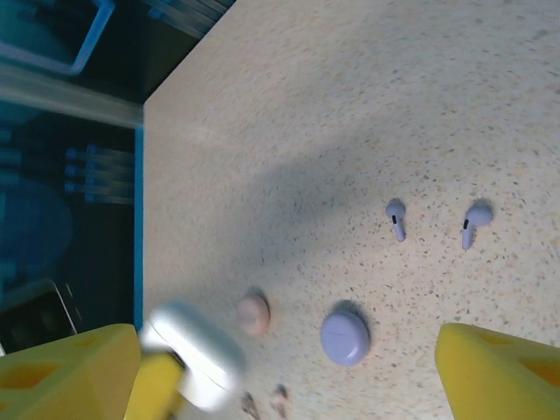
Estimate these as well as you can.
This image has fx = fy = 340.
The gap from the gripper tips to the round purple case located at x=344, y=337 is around 0.234m.
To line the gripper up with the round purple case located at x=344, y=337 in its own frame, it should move 0.055m to the right and 0.163m down.
